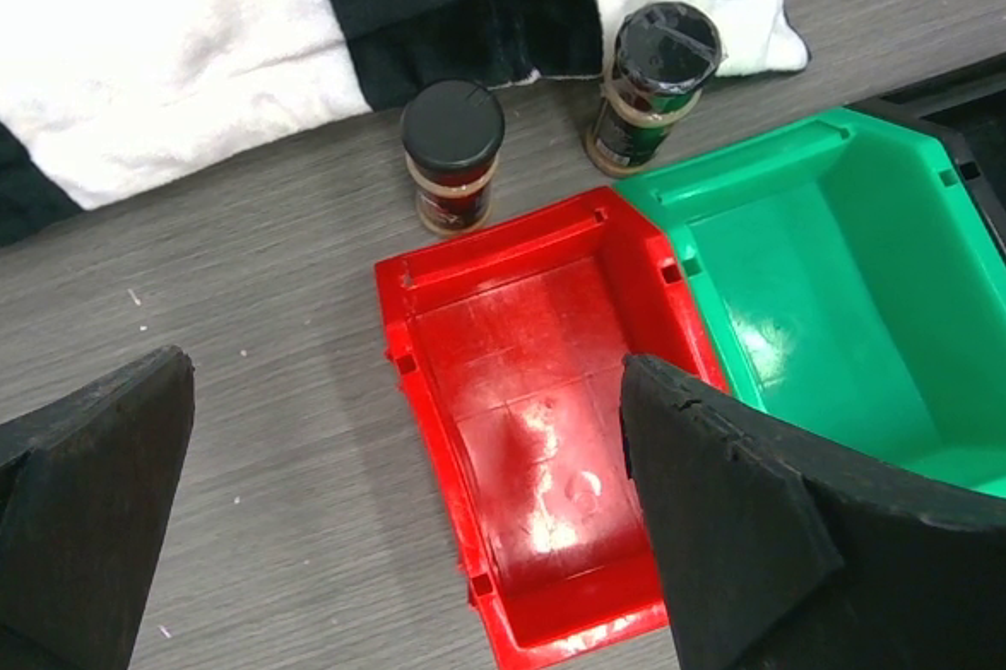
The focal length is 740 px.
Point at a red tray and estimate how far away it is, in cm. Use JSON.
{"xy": [520, 305], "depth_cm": 37.5}
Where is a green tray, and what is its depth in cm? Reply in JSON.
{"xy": [873, 329], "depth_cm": 36.1}
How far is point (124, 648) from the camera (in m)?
0.12
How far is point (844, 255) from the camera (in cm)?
36.9
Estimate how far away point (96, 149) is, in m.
0.32
